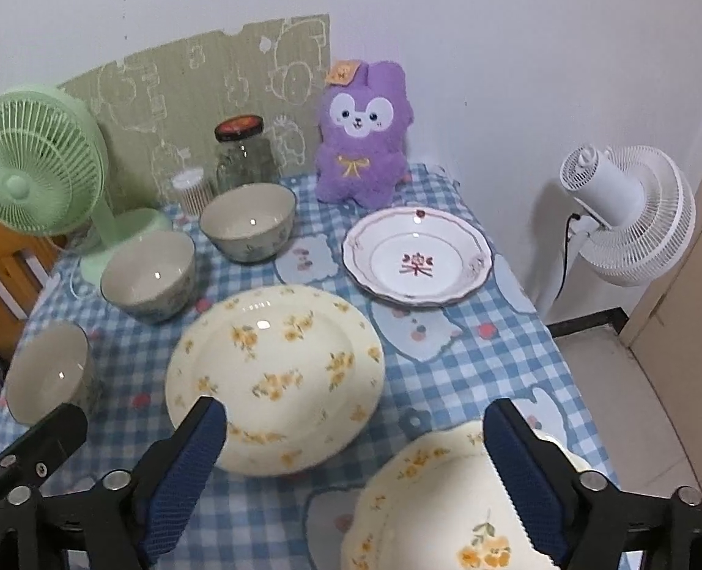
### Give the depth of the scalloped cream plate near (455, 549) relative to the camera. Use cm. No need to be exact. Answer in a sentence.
The scalloped cream plate near (455, 549) lies at roughly 23cm from the camera.

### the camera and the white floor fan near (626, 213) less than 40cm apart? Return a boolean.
false

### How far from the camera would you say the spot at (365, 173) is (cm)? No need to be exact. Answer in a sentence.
The camera sees the spot at (365, 173) at a depth of 51cm.

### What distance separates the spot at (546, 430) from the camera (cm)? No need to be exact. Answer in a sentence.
The depth of the spot at (546, 430) is 30cm.

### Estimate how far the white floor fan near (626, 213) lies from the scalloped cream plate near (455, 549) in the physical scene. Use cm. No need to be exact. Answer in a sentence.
The straight-line distance between the scalloped cream plate near (455, 549) and the white floor fan near (626, 213) is 62cm.

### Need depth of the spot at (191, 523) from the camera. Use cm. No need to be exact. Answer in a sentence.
Along the camera's viewing axis, the spot at (191, 523) is 25cm out.

